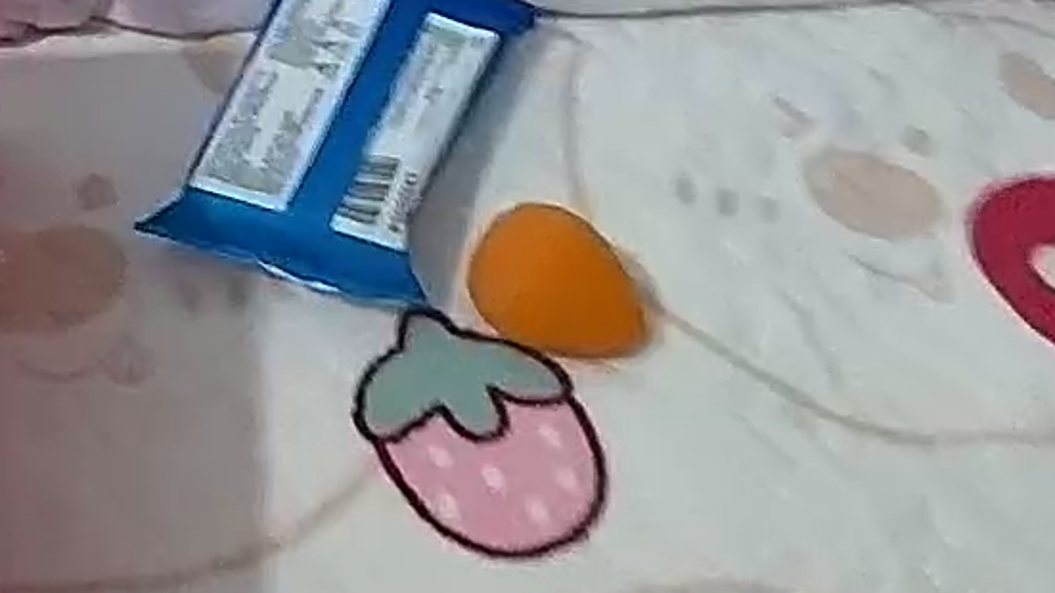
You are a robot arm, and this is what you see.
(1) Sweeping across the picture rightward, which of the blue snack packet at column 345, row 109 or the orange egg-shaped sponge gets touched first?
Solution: the blue snack packet
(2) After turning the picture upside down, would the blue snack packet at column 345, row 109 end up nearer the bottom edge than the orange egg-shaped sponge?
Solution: yes
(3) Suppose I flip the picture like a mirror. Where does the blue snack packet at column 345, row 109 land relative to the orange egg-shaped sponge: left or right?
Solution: right
